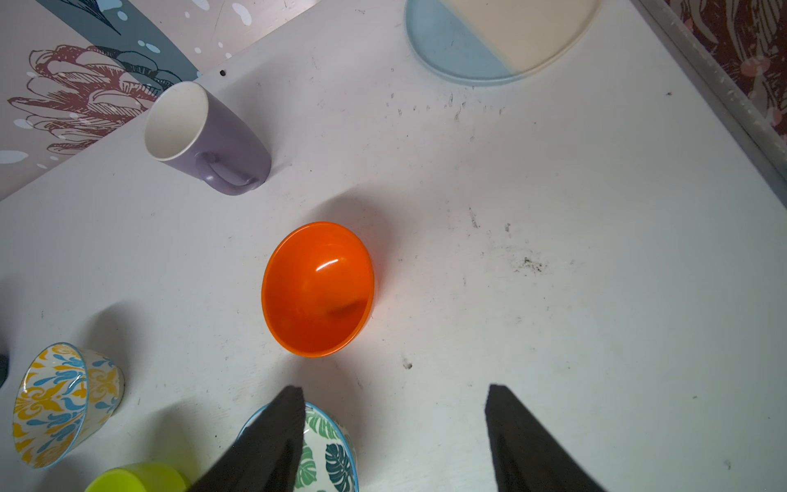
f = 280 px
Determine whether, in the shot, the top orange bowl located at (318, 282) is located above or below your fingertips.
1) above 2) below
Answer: 1
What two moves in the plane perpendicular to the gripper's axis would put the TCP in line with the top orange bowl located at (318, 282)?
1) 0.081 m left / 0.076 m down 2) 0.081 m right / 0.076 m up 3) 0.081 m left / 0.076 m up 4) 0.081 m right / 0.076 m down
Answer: 1
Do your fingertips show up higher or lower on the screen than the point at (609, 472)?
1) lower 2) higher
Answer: 2
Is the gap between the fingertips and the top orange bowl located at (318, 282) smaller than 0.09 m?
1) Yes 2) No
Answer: 2
